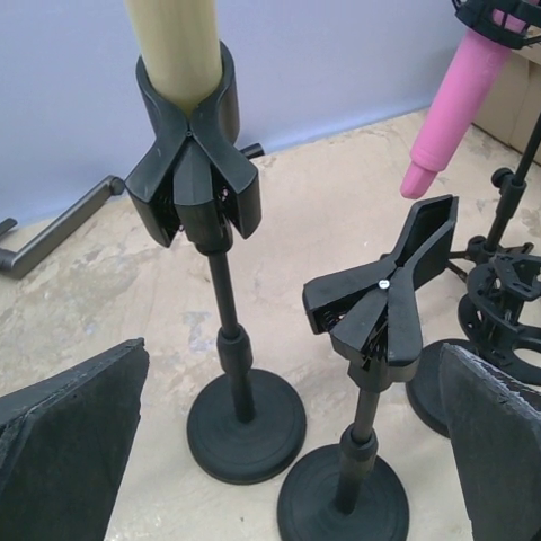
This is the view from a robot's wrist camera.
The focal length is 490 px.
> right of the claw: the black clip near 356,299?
Yes
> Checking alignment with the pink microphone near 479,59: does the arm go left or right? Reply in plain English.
Pretty sure it's right.
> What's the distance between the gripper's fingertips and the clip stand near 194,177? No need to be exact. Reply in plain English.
About 91 mm straight-line.
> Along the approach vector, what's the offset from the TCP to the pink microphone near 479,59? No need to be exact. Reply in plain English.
Looks like 244 mm.
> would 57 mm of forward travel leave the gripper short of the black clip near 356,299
No
